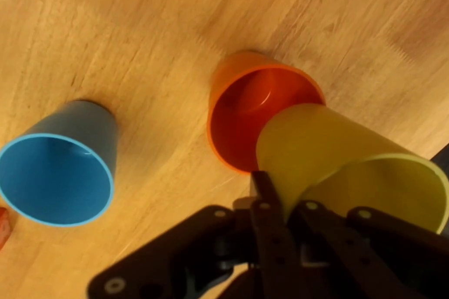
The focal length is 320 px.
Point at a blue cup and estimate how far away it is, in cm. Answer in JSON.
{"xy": [54, 165], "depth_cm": 27.1}
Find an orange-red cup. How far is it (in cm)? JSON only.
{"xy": [259, 85], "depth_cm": 26.9}
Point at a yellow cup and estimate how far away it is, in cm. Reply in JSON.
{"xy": [331, 163], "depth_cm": 13.4}
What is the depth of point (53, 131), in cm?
20.0
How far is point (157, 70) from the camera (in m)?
0.263
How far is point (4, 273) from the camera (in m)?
0.379
